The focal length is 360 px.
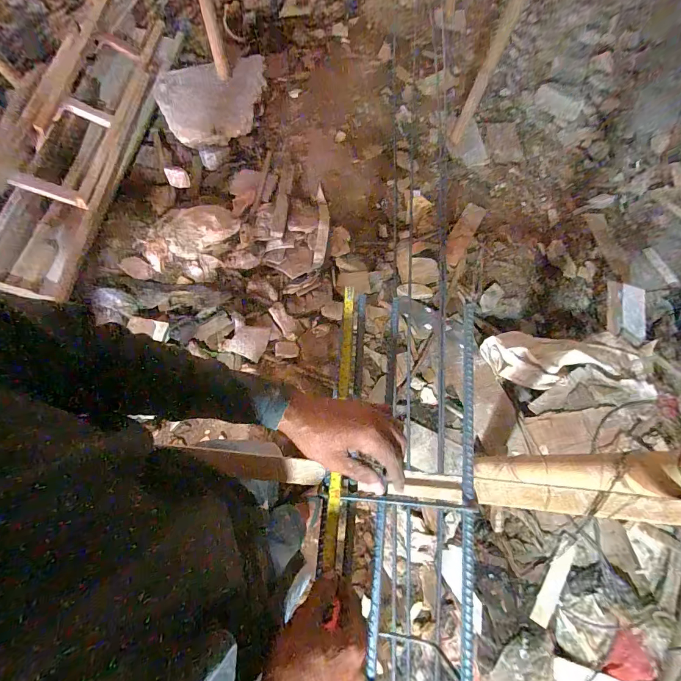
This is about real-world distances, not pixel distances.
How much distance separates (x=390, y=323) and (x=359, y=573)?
3.840 feet

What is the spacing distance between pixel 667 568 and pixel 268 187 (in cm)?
200.2

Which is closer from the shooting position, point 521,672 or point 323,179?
point 521,672

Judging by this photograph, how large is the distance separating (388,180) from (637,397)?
4.437ft

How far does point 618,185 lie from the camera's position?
1.797m

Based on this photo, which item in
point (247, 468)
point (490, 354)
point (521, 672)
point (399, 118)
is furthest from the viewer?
point (399, 118)

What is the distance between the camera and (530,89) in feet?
6.338

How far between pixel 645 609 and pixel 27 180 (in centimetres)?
251.4

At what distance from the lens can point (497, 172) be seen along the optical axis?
5.921 feet

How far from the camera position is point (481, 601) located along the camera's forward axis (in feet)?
3.498

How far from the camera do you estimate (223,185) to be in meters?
1.642

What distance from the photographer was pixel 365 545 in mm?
444

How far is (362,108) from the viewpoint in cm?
182.8

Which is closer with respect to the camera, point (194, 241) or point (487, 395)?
point (487, 395)

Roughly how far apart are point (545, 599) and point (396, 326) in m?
1.021

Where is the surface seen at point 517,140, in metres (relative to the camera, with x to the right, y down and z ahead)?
(0.928, -1.046, 1.867)

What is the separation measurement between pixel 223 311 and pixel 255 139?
2.861 ft

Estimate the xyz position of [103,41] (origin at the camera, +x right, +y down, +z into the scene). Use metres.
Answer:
(-1.126, -1.419, 1.695)

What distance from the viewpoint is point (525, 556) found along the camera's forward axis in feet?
3.610

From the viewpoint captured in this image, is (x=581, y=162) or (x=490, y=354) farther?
(x=581, y=162)

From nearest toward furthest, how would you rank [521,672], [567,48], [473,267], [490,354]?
[521,672], [490,354], [473,267], [567,48]

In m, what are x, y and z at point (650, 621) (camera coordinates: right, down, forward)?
(0.912, 0.828, 1.051)

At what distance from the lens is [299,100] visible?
5.729 ft
